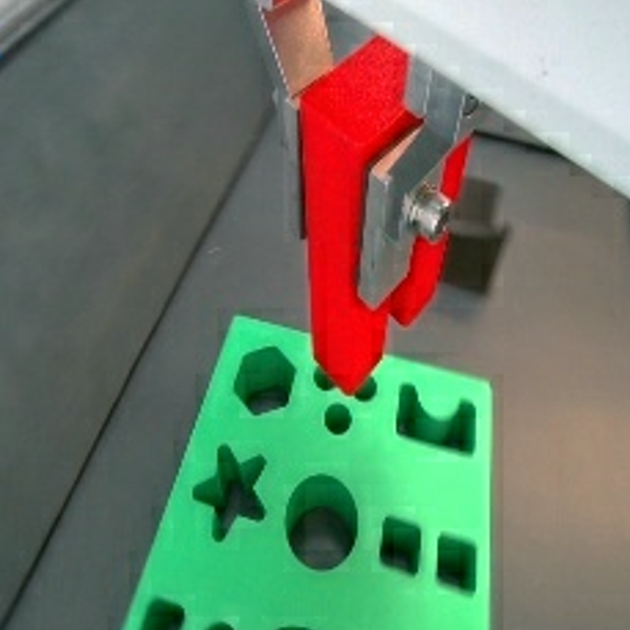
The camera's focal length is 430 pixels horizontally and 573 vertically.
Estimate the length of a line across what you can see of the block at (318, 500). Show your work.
True size ≈ 23.4 cm
Edges: (169, 500), (488, 500)
Size in the image = 488 - 169 = 319 px
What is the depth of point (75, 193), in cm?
40.5
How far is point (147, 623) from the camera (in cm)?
28.4
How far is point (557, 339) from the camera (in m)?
0.44
